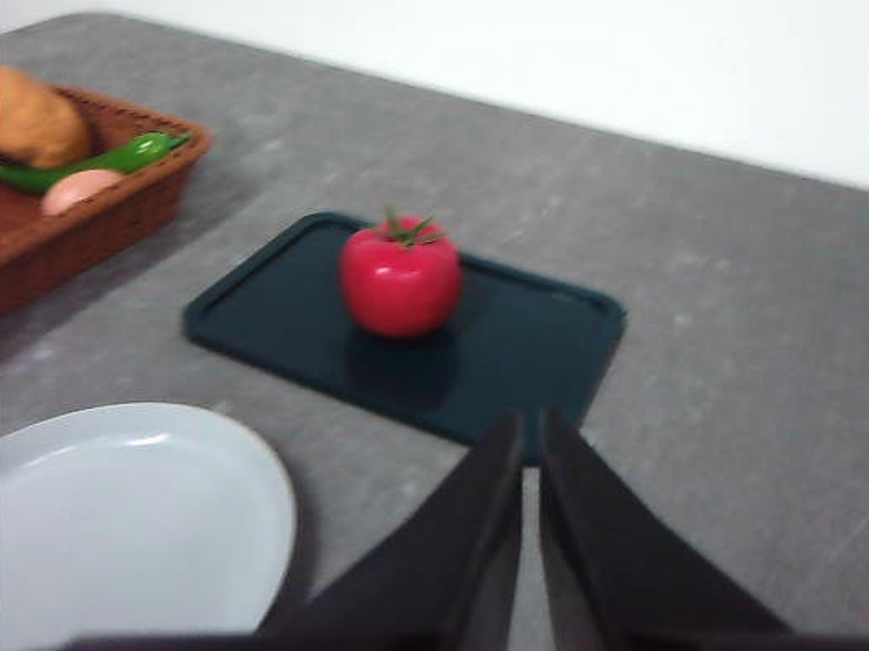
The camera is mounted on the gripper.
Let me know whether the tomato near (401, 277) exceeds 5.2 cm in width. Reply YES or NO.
YES
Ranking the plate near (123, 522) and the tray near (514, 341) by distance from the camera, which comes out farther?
Of the two, the plate near (123, 522) and the tray near (514, 341), the farther is the tray.
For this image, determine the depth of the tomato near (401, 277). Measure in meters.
The range from the camera to the tomato near (401, 277) is 0.446 m.
